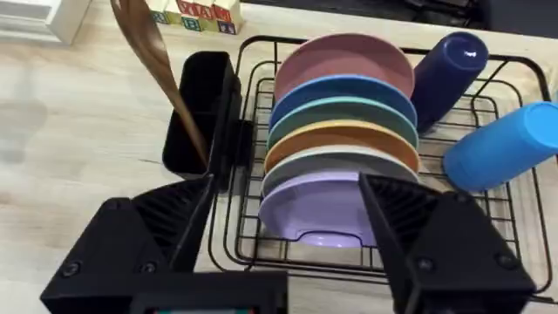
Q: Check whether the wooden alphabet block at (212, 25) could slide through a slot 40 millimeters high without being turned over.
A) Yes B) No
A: A
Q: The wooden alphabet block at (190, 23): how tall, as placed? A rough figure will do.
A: 22 millimeters
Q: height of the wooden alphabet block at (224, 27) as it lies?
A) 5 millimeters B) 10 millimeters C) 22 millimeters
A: C
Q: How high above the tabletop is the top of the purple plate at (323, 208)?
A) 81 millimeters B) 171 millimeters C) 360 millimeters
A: B
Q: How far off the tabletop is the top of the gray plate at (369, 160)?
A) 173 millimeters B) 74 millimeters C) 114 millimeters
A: A
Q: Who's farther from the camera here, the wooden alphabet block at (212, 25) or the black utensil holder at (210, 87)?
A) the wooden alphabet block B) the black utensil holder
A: A
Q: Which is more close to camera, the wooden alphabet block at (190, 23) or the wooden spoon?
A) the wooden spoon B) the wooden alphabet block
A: A
